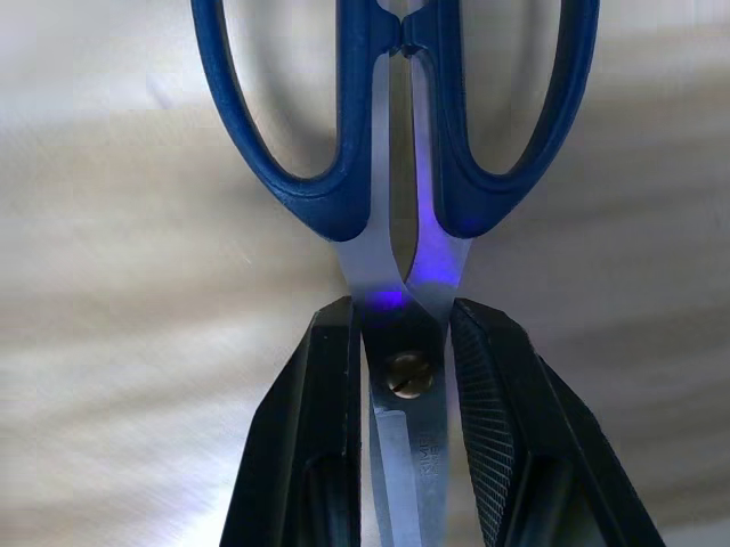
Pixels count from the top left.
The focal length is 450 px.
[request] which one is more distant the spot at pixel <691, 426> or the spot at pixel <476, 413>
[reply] the spot at pixel <691, 426>
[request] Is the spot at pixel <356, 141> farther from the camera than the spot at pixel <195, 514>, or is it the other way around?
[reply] the spot at pixel <195, 514>
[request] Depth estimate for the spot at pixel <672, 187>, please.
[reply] 0.125 meters
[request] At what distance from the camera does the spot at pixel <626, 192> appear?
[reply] 0.123 meters
